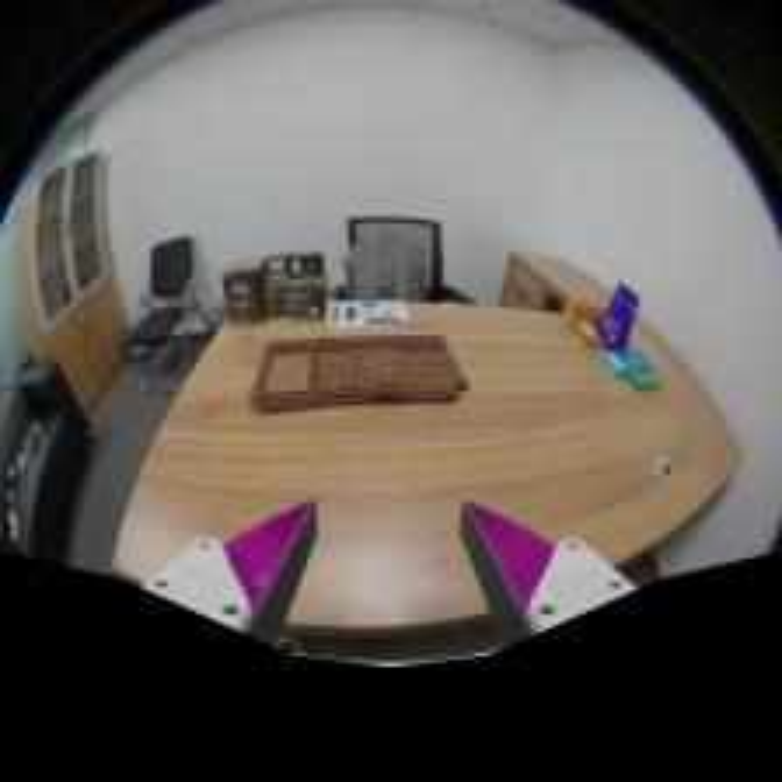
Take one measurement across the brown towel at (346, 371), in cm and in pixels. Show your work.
Real size ≈ 37.4 cm
Opposite edges: (258, 377), (460, 364)
Apparent size = √((460 - 258)² + (377 - 364)²) = 202 px
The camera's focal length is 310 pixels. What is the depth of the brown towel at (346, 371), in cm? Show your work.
Depth = focal length × real size / apparent size = 310 × 37.4 / 202 = 57.4 cm
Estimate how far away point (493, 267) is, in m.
1.866
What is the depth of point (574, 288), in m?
1.097
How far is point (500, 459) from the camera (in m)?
0.424
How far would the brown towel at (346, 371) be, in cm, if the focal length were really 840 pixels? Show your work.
Depth = focal length × real size / apparent size = 840 × 37.4 / 202 = 155.5 cm
